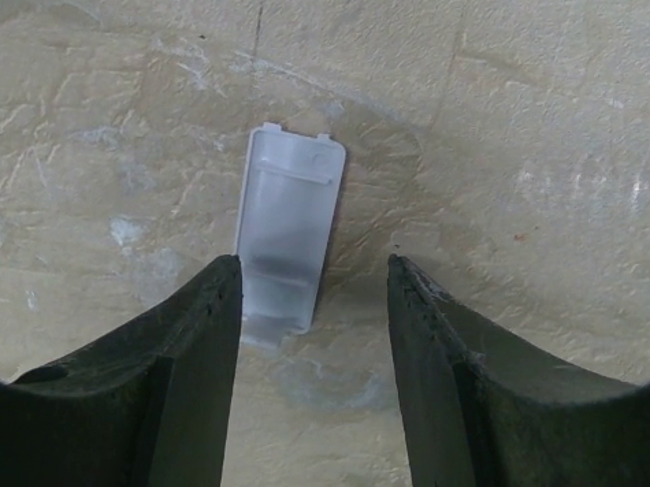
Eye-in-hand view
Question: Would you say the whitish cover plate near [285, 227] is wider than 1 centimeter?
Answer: Yes

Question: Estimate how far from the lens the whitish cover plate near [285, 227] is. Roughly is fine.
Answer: Seen from the camera, the whitish cover plate near [285, 227] lies at a depth of 16 centimeters.

